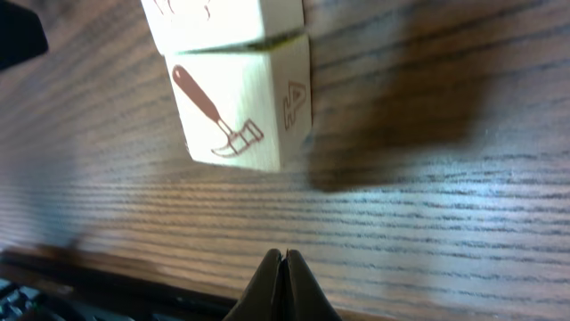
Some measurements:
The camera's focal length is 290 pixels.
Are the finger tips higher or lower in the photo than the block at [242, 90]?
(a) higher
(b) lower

(b) lower

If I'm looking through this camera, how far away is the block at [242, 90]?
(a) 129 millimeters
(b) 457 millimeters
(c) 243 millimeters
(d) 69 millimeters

(d) 69 millimeters

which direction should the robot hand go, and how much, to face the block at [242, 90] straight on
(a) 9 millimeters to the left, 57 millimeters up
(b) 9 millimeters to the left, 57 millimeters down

(a) 9 millimeters to the left, 57 millimeters up

